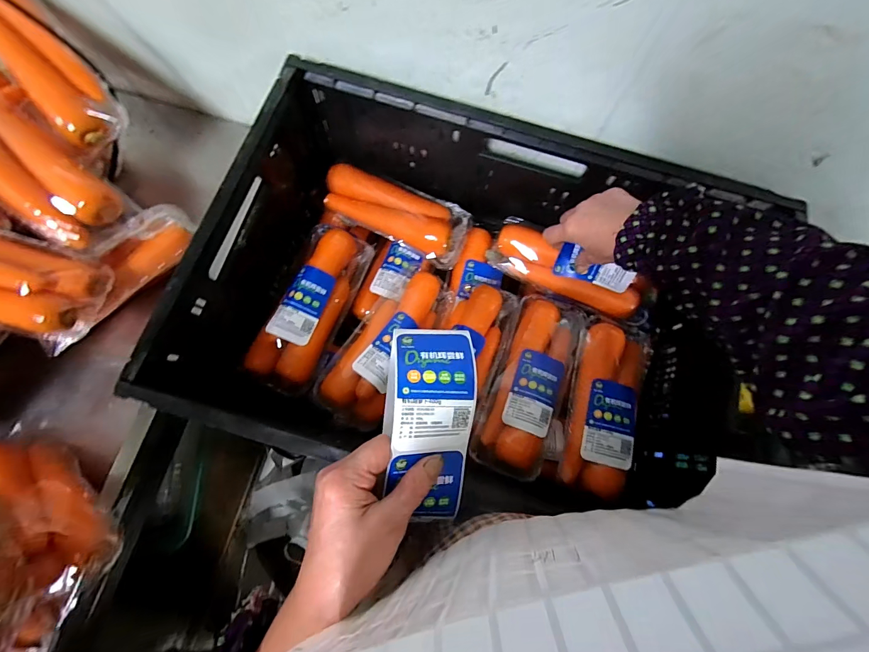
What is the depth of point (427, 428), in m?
0.268
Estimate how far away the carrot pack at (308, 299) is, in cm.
50.8
